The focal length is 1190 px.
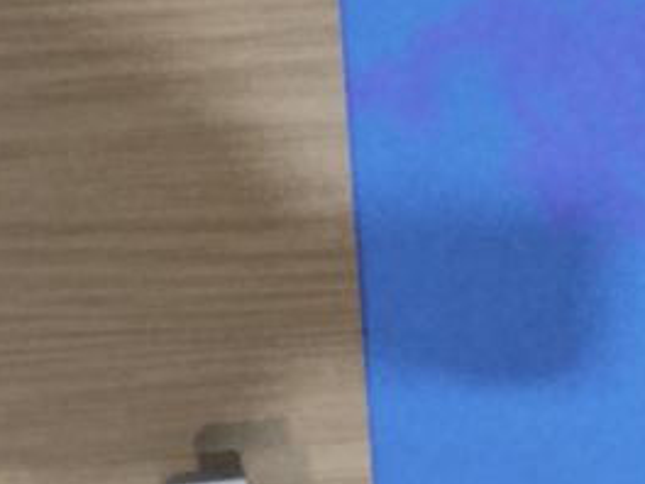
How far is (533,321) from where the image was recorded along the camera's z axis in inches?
7.80

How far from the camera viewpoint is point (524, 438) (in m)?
0.205

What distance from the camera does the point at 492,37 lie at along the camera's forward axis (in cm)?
18.4

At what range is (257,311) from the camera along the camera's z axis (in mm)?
198

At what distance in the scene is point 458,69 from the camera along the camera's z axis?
7.29 inches

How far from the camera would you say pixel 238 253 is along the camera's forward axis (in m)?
0.195
